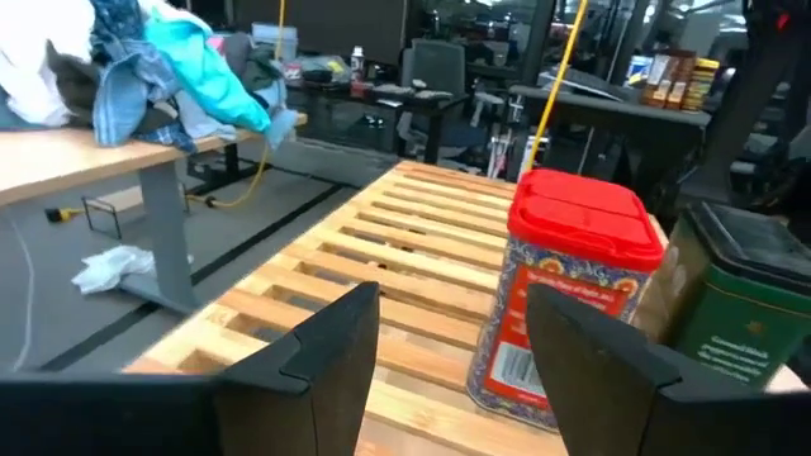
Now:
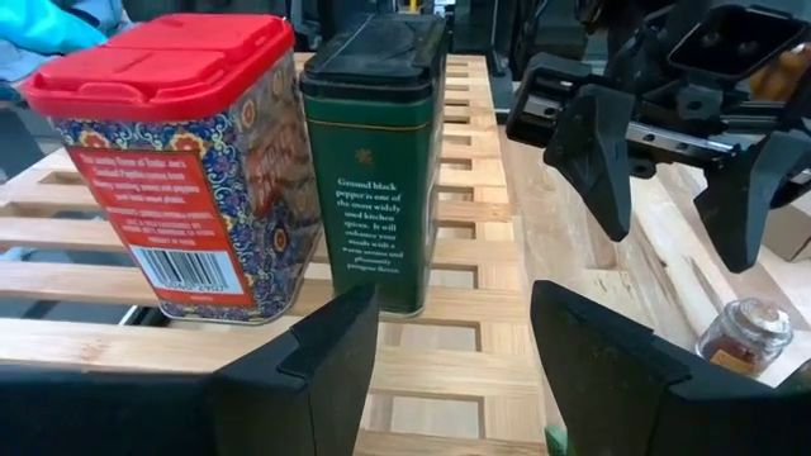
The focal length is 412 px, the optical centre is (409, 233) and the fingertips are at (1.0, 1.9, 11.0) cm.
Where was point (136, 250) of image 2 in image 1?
[504, 346]
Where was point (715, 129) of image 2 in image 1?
out of view
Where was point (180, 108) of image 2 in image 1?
[641, 263]
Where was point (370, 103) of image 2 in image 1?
[784, 290]
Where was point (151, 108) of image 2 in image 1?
[622, 258]
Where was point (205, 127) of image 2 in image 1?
[644, 278]
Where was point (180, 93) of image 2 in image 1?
[643, 253]
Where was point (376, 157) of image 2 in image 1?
[766, 330]
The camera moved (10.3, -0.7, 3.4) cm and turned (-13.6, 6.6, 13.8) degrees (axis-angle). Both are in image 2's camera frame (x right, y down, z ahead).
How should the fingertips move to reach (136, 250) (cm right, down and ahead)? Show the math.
Same point in image 1: (504, 346)
Lens distortion: small
Corrected for the turn = (504, 346) rotated by (13.6, -6.6, -13.8) degrees = (465, 226)
Shift in x = 465 - 136 = 329 px
Pixels from centre = 465 - 409 = 56 px
Depth = (focal length * move right - pixels from centre * move ahead) / shift = (412 * 10.3 - 56 * 3.4) / 329 = (4243.6 - 190.4) / 329 = 4053.2 / 329 = 12.3 cm
Right of the camera = (x - centre x) * depth / focal length = (136 - 409) * 12.3 / 412 = -8.2 cm
Down from the camera = (y - centre y) * depth / focal length = (250 - 233) * 12.3 / 412 = 0.5 cm
Offset = (right, down, depth) - fingertips = (-8.2, 0.5, 12.3) - (1.0, 1.9, 11.0) = (-9.2, -1.4, 1.3) cm
Between the fingers? no
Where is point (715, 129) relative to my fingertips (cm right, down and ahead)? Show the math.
Same point in image 1: out of view, so can't triangulate
Estimated depth ≈ 24.1 cm
Right of the camera ≈ 18.2 cm
Down from the camera ≈ -6.1 cm
Offset = (right, down, depth) - fingertips = (18.2, -6.1, 24.1) - (1.0, 1.9, 11.0) = (17.2, -8.0, 13.1) cm
Between the fingers? no
